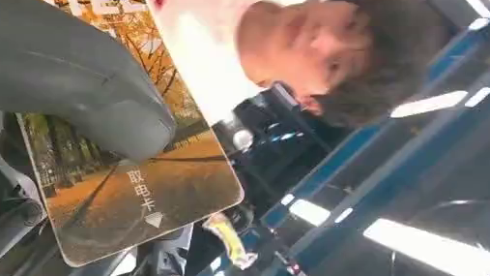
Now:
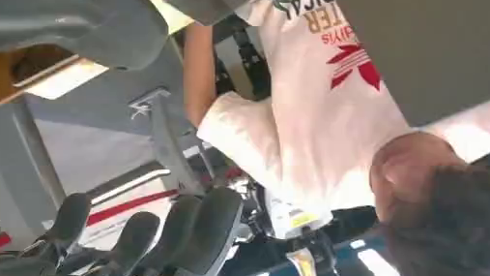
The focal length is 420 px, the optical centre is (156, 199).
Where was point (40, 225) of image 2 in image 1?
out of view
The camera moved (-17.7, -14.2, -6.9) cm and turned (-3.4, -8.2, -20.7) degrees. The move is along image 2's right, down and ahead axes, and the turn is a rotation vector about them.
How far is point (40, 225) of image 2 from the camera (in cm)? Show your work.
Same point in image 1: out of view, so can't triangulate
Depth ≈ 132.7 cm
